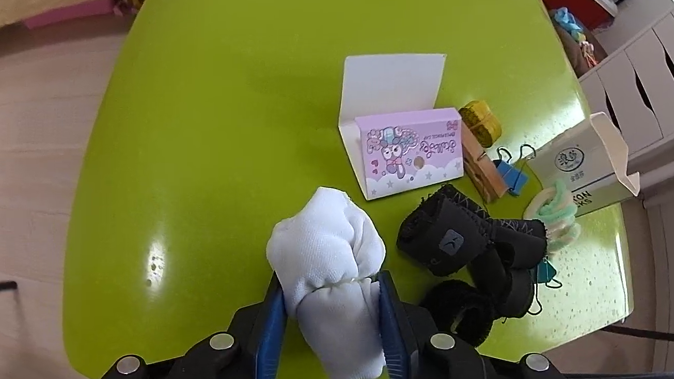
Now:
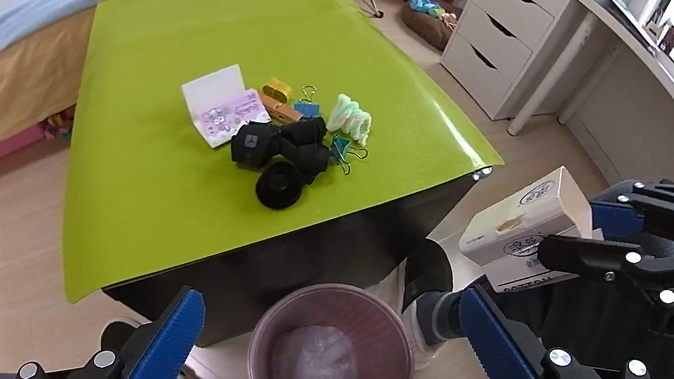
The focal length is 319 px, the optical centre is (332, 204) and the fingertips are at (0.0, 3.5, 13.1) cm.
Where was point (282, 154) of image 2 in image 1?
[477, 264]
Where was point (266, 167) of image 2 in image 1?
[445, 280]
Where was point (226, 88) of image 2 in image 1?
[415, 91]
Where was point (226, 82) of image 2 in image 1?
[417, 80]
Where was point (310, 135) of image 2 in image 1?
[532, 256]
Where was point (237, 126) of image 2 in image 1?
[417, 175]
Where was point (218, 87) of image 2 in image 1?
[404, 84]
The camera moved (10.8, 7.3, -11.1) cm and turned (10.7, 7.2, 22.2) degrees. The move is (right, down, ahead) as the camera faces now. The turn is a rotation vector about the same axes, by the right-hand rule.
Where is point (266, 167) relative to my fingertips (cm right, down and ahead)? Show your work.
In image 1: (445, 280)
Lens distortion: small
With the camera's turn undone = (445, 280) rotated by (-10.7, -7.2, -22.2) degrees = (438, 298)
Shift in x = 438 − 266 = 172 px
Pixels from centre = 438 − 332 = 106 px
Depth = (focal length × move right − pixels from centre × move ahead) / shift = (319 × 10.8 − 106 × (-11.1)) / 172 = (3445.2 − (-1176.6)) / 172 = 4621.8 / 172 = 26.9 cm
Right of the camera ≈ -5.7 cm
Down from the camera ≈ -3.2 cm
From the fingertips = (right, down, depth) − fingertips = (-5.7, -3.2, 26.9) − (0.0, 3.5, 13.1) = (-5.7, -6.7, 13.8) cm
Between the fingers? no
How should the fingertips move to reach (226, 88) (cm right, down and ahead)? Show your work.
In image 1: (415, 91)
Lens distortion: too large to triangulate
Depth ≈ 28.6 cm
Right of the camera ≈ -10.4 cm
Down from the camera ≈ -11.4 cm
From the fingertips = (right, down, depth) − fingertips = (-10.4, -11.4, 28.6) − (0.0, 3.5, 13.1) = (-10.4, -14.9, 15.5) cm
Between the fingers? no
